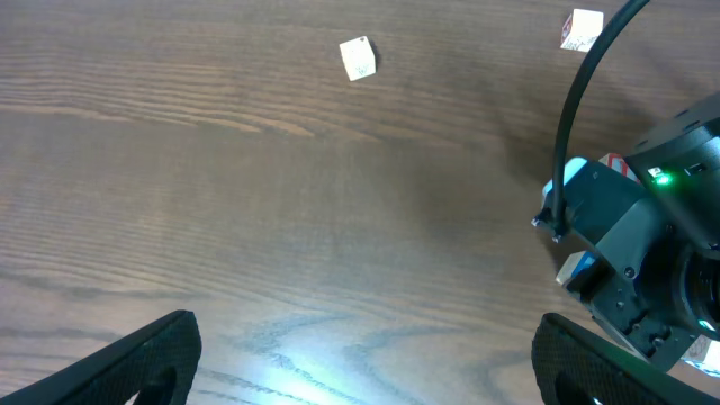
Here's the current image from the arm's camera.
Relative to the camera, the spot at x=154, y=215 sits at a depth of 39.0 cm.
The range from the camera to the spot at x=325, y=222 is 37.5 cm.
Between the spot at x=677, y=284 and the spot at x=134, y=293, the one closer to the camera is the spot at x=677, y=284.
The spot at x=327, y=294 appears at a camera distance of 35.7 cm.
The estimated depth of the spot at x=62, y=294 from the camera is 37.4 cm.
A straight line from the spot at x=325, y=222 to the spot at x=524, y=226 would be 19.9 cm long.
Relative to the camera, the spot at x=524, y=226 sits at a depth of 36.0 cm.
